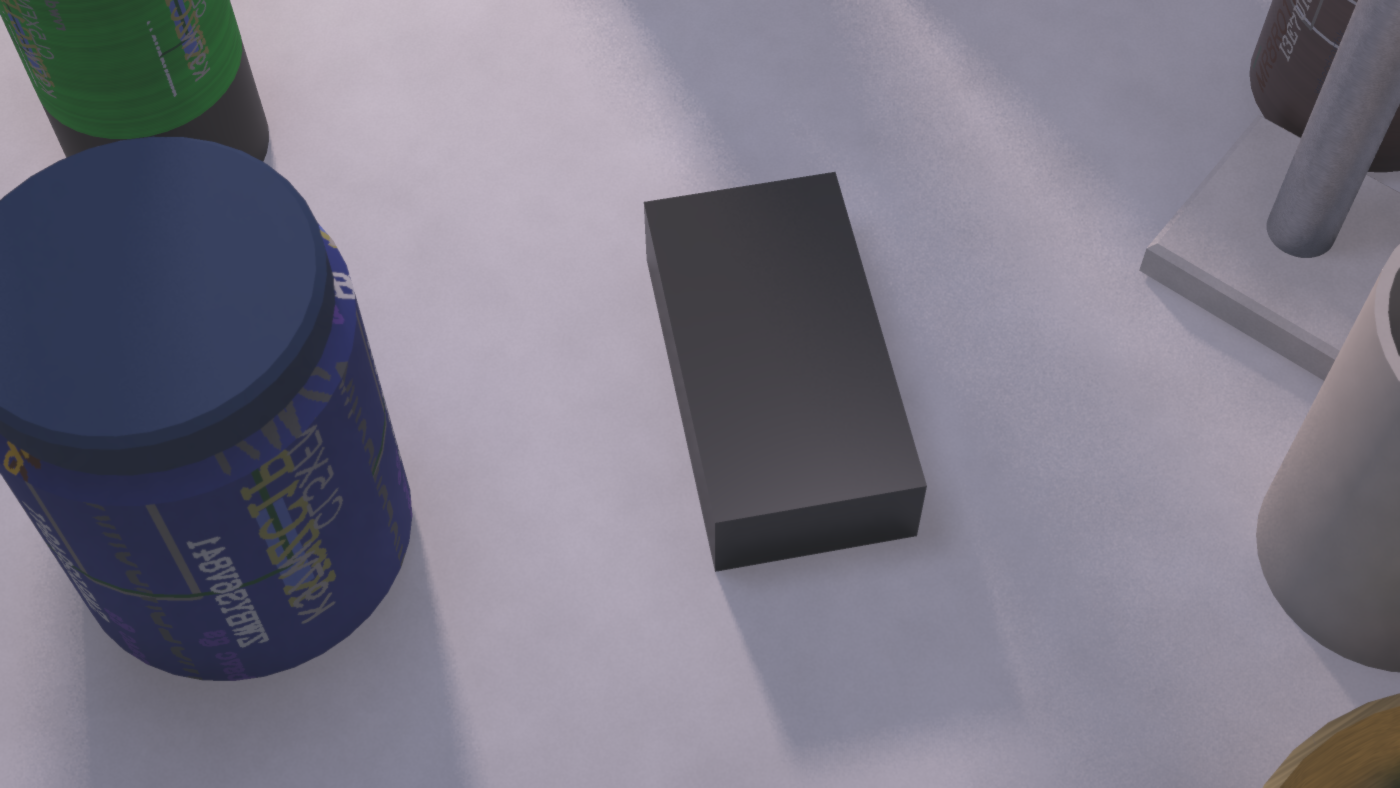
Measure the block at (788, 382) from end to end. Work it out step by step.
Real span ≈ 10.8 cm
Edges: (745, 186), (825, 551)
Apparent span = √((825 − 745)² + (551 − 186)²) = 374 px
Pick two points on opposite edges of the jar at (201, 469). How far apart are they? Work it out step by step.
Real span ≈ 14.0 cm
Edges: (110, 143), (259, 676)
Apparent span = √((259 − 110)² + (676 − 143)²) = 553 px
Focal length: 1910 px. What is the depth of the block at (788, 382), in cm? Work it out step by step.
Depth = focal length × real span / apparent span = 1910 × 10.8 / 374 = 55.2 cm
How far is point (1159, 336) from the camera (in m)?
0.548
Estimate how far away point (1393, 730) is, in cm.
45.8
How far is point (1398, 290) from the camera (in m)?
0.451
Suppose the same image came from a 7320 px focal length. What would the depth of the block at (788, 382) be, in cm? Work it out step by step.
Depth = focal length × real span / apparent span = 7320 × 10.8 / 374 = 211.4 cm
